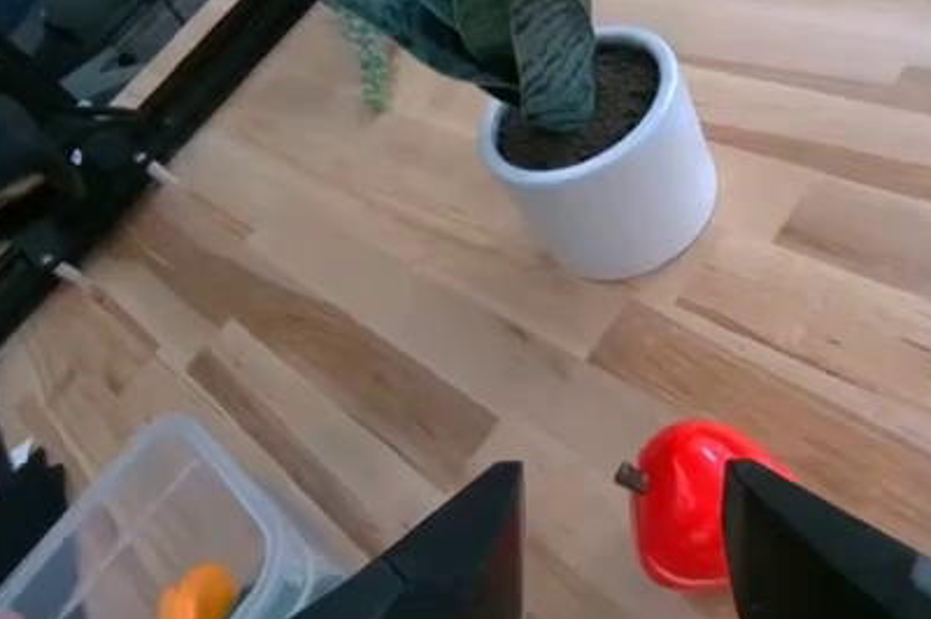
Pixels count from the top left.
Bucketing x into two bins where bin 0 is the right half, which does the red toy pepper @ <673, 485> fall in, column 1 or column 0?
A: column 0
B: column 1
A
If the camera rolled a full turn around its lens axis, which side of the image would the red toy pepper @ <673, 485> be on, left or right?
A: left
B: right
B
